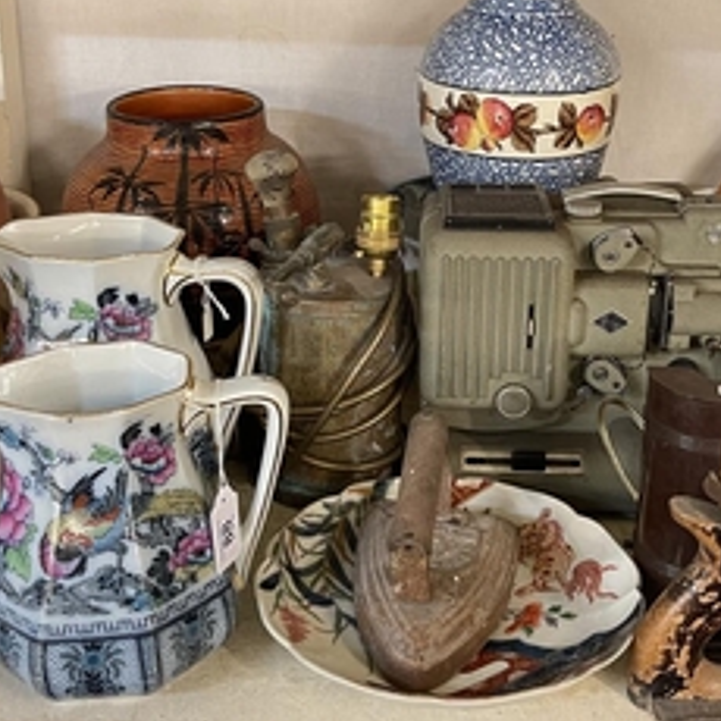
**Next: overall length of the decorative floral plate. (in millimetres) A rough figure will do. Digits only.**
226

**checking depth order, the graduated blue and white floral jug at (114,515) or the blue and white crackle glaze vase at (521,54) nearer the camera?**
graduated blue and white floral jug

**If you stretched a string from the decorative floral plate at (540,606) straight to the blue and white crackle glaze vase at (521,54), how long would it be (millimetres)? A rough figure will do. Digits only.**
382

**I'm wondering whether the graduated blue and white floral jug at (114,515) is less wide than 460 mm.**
Yes.

